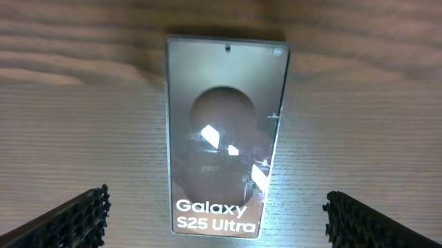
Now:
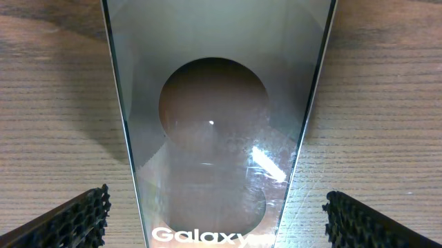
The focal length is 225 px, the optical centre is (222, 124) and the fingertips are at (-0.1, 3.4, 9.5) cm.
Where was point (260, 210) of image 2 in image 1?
[251, 187]
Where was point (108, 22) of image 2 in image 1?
[167, 66]
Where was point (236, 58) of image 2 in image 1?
[236, 87]
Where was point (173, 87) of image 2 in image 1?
[199, 102]
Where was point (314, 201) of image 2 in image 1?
[290, 184]
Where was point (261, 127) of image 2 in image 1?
[251, 128]
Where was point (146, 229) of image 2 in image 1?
[172, 201]
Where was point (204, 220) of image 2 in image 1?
[213, 195]
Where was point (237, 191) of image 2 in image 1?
[236, 173]
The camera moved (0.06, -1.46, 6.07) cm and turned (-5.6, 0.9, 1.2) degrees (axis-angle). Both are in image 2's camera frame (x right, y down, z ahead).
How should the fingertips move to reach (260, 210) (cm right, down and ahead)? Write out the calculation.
Same point in image 1: (251, 187)
Lens distortion: small
Corrected for the turn = (251, 187) rotated by (5.6, -0.9, -1.2) degrees = (248, 163)
Parallax in y = 163 - 210 = -47 px
Pixels from centre = 163 - 124 = 39 px
Depth = (focal length * move down - pixels from centre * move ahead) / parallax = (225 * (-1.46) - 39 * 6.07) / (-47) = (-328.5 - 236.73) / (-47) = -565.23 / (-47) = 12.0 cm
Right of the camera = (x - centre x) * depth / focal length = (260 - 222) * 12.0 / 225 = 2.0 cm
Down from the camera = (y - centre y) * depth / focal length = (210 - 124) * 12.0 / 225 = 4.6 cm
From the fingertips = (right, down, depth) - fingertips = (2.0, 4.6, 12.0) - (-0.1, 3.4, 9.5) = (2.1, 1.2, 2.5) cm
Would closing now pinch that exact spot? no
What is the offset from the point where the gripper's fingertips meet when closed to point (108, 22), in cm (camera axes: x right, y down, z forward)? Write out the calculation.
Same point in image 1: (167, 66)
Lens distortion: small
Corrected for the turn = (167, 66) rotated by (5.6, -0.9, -1.2) degrees = (160, 43)
Parallax in x = 160 - 108 = 52 px
Pixels from centre = 160 - 222 = -62 px
Depth = (focal length * move right - pixels from centre * move ahead) / parallax = (225 * 0.06 - (-62) * 6.07) / 52 = (13.5 - (-376.34)) / 52 = 389.84 / 52 = 7.5 cm
Right of the camera = (x - centre x) * depth / focal length = (108 - 222) * 7.5 / 225 = -3.8 cm
Down from the camera = (y - centre y) * depth / focal length = (22 - 124) * 7.5 / 225 = -3.4 cm
From the fingertips = (right, down, depth) - fingertips = (-3.8, -3.4, 7.5) - (-0.1, 3.4, 9.5) = (-3.7, -6.8, -2.0) cm
Would closing now pinch that exact spot? no
